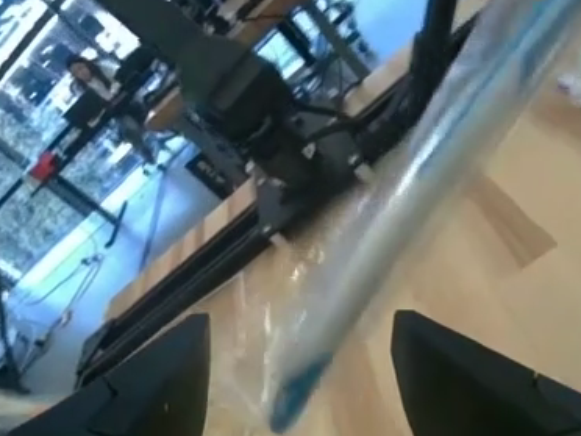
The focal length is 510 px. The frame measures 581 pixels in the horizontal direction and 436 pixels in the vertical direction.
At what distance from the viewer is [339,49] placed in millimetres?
1809

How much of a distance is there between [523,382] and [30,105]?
4.64m

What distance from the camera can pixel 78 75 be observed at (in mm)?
3842

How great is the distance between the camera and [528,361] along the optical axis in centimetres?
26.0

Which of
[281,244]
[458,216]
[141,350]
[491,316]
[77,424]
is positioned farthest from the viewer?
[281,244]

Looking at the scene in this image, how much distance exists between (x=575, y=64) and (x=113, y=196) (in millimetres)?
4283

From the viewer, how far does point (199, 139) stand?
1862 mm

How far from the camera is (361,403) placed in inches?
12.34

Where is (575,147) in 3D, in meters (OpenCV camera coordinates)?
(0.182, -0.045, 0.335)

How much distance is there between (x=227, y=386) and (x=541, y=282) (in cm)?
25.8

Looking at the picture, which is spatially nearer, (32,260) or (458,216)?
(458,216)

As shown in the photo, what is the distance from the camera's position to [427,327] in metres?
0.10

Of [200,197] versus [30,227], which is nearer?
[200,197]

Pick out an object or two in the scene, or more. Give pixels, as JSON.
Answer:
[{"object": "wrapped shaft", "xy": [414, 219]}]

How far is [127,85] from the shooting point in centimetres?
376.8

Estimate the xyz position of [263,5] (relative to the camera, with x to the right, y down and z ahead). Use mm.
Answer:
(-89, -674, 1627)

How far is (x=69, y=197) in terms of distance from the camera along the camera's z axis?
4206 millimetres

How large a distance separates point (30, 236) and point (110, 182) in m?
0.98
